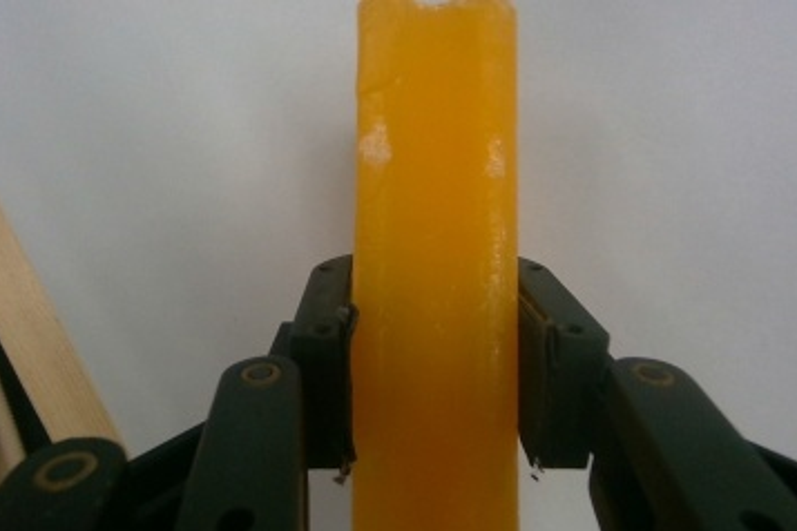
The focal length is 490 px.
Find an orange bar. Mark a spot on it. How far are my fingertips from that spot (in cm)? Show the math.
Where the fingertips would meet: pixel (423, 295), depth ≈ 11.2 cm
Orange bar: pixel (434, 362), depth ≈ 8.0 cm
Ahead = object depth − fingertip depth = 8.0 − 11.2 = -3.2 cm
Right of the fingertips ≈ -0.1 cm
Down from the fingertips ≈ 0.9 cm
Distance = √(ahead² + right² + down²) = √((-3.2)² + (-0.1)² + 0.9²) = 3.3 cm
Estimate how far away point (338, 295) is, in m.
0.09
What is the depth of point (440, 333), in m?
0.08
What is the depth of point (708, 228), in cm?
14.6
